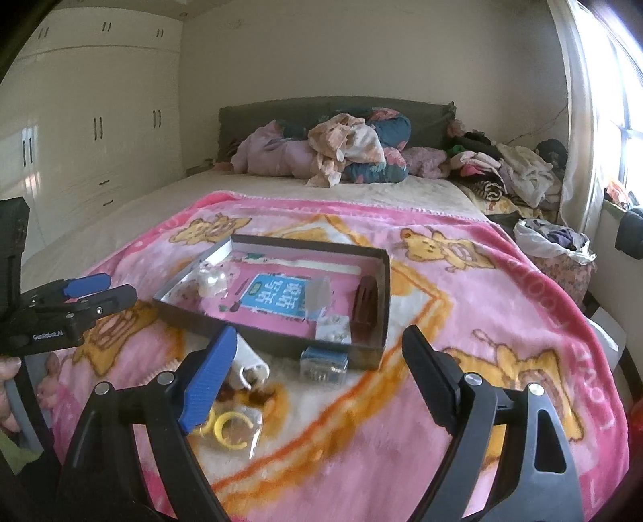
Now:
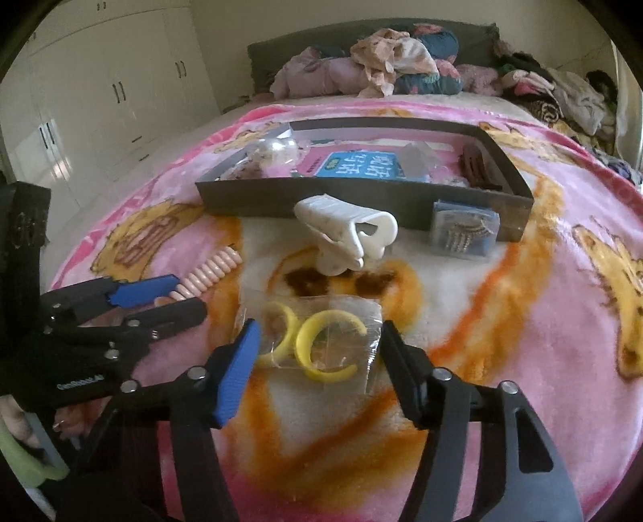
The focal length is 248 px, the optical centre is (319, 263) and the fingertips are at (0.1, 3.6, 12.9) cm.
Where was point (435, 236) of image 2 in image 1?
[301, 373]
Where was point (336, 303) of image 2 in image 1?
[237, 408]
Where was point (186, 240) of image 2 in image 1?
[146, 341]
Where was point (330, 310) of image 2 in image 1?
[233, 411]
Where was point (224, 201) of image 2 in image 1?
[172, 318]
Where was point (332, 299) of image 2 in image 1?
[235, 404]
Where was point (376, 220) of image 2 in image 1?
[257, 367]
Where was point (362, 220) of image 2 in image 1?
[247, 367]
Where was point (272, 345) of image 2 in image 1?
[200, 426]
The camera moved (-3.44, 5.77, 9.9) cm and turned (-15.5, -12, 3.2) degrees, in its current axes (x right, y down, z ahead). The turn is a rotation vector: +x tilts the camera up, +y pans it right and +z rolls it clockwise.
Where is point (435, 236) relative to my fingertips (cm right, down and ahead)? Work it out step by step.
In image 1: (301, 373)
Lens distortion: too large to triangulate
Estimated depth ≈ 13.9 cm
Right of the camera ≈ 7.1 cm
Down from the camera ≈ -1.7 cm
From the fingertips = (right, down, depth) - fingertips = (7.1, -1.7, 13.9) - (0.1, 3.6, 12.9) = (7.0, -5.3, 1.0) cm
Between the fingers? no
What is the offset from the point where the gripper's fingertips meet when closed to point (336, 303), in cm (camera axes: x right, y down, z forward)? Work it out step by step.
In image 1: (237, 408)
Lens distortion: too large to triangulate
Estimated depth ≈ 12.4 cm
Right of the camera = (x - centre x) * depth / focal length = (336 - 319) * 12.4 / 248 = 0.9 cm
Down from the camera = (y - centre y) * depth / focal length = (303 - 263) * 12.4 / 248 = 2.0 cm
From the fingertips = (right, down, depth) - fingertips = (0.9, 2.0, 12.4) - (0.1, 3.6, 12.9) = (0.8, -1.6, -0.5) cm
Between the fingers? maybe
